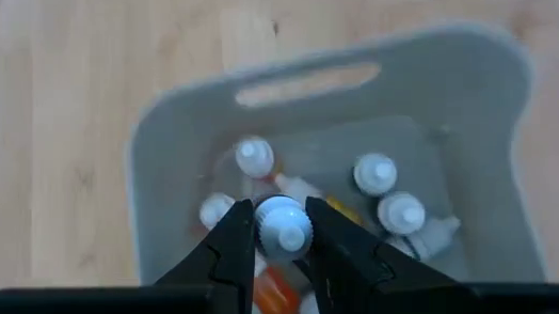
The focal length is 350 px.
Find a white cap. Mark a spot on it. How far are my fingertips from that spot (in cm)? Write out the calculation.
Where the fingertips would meet: at (275, 210), depth: about 11.0 cm
White cap: at (374, 172), depth: about 16.7 cm
Ahead = object depth - fingertip depth = 16.7 - 11.0 = 5.7 cm
Right of the fingertips: about 5.3 cm
Down from the fingertips: about -0.8 cm
Straight-line distance = sqrt(ahead^2 + right^2 + down^2) = sqrt(5.7^2 + 5.3^2 + (-0.8)^2) = 7.8 cm
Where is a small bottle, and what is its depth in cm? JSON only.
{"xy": [422, 245], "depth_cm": 15.9}
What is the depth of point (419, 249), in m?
0.16
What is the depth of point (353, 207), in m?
0.18
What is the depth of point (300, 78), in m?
0.20
